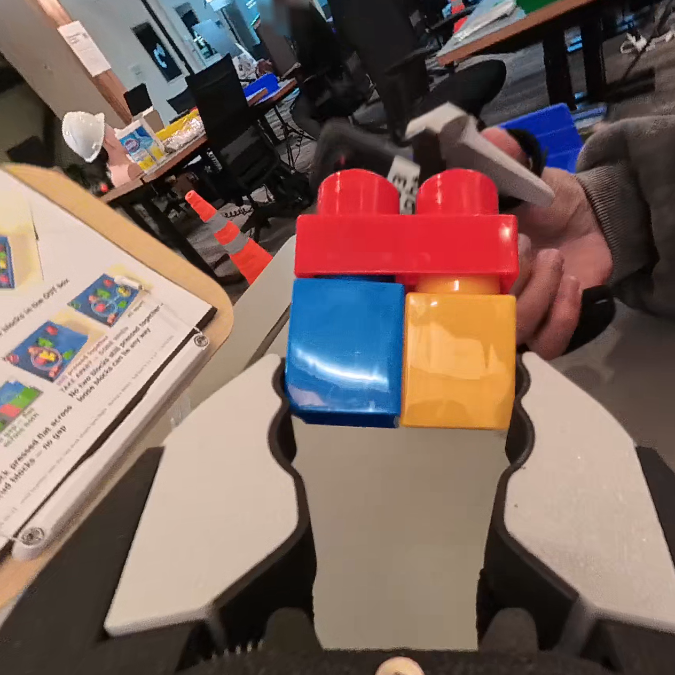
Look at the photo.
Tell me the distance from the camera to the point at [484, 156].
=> The depth is 6.6 in.
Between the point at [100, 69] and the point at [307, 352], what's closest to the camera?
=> It looks like the point at [307, 352] is nearer.
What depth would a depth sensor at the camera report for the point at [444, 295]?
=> Roughly 4.6 in.
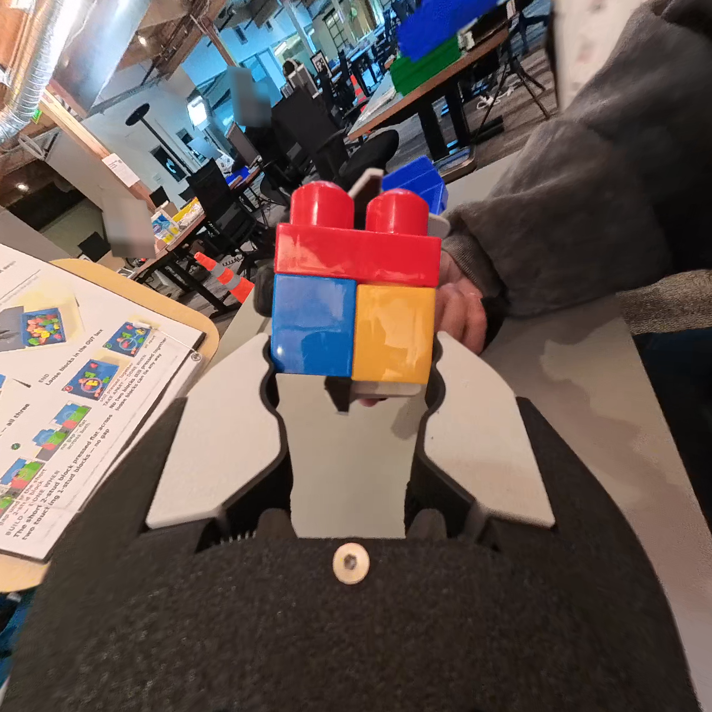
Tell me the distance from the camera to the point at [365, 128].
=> The depth is 58.6 in.
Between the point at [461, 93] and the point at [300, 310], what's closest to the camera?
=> It looks like the point at [300, 310] is nearer.
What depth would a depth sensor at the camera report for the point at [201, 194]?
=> Roughly 100.5 in.
